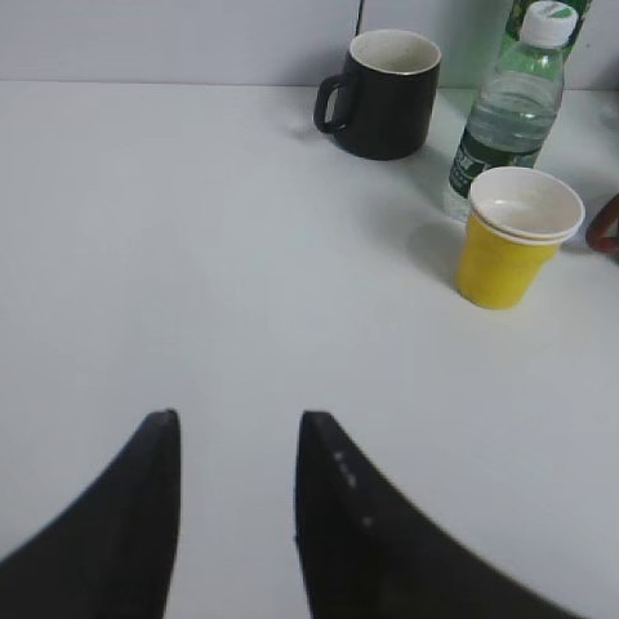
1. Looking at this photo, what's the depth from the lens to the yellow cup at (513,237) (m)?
0.416 meters.
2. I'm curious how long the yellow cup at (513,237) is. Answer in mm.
Somewhere around 99 millimeters.
